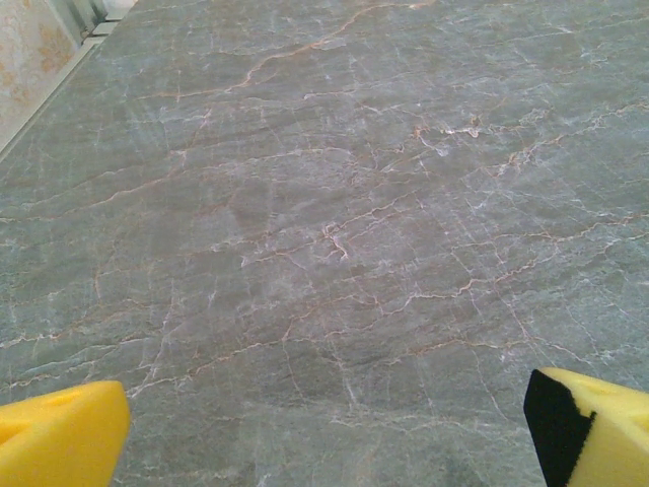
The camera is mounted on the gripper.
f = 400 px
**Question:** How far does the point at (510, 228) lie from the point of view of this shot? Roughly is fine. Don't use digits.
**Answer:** seven inches

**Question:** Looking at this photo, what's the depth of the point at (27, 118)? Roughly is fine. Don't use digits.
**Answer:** twelve inches

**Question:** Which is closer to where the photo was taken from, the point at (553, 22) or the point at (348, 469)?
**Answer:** the point at (348, 469)

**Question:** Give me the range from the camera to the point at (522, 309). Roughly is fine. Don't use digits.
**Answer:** six inches

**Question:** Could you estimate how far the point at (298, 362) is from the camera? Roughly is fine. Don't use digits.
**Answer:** six inches

